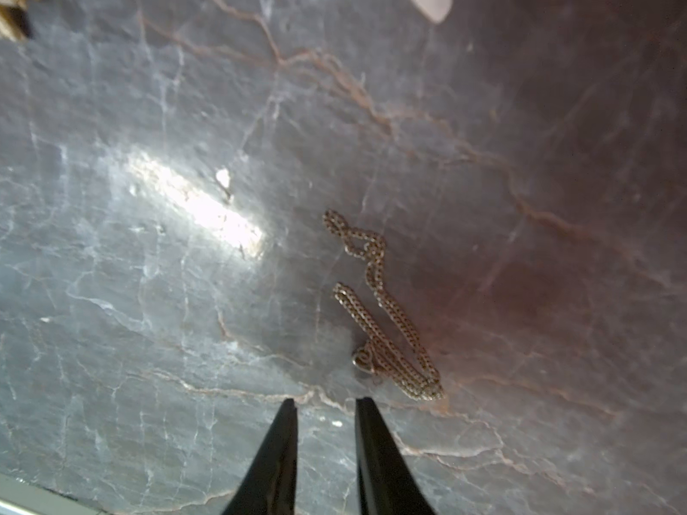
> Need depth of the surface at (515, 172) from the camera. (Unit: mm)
Estimated at 79 millimeters.
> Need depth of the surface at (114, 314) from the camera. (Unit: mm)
Estimated at 93 millimeters.
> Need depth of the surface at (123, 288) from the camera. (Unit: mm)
Estimated at 89 millimeters.
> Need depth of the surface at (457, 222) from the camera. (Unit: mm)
Estimated at 84 millimeters.
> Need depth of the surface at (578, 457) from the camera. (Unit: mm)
Estimated at 128 millimeters.
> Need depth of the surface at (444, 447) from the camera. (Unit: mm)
Estimated at 124 millimeters.
